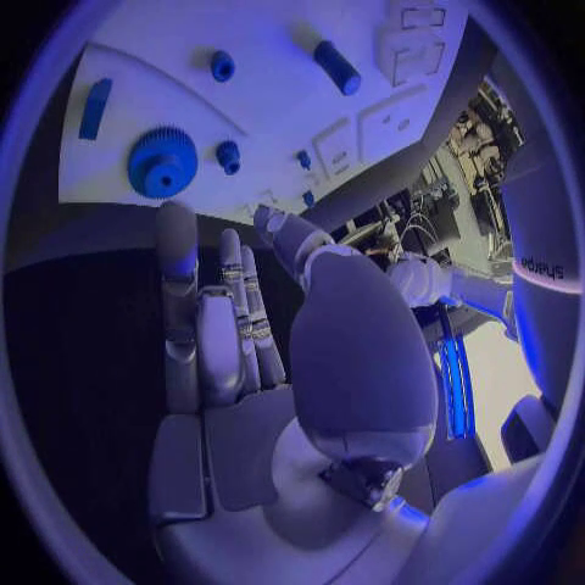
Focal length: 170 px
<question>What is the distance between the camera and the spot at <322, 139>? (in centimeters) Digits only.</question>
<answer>17</answer>
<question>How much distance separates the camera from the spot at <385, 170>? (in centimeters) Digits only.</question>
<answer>31</answer>
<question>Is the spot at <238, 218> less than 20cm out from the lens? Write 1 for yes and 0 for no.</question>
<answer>0</answer>
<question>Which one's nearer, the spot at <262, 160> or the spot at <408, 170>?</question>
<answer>spot at <262, 160></answer>
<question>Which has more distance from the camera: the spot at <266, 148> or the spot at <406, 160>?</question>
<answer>spot at <406, 160></answer>
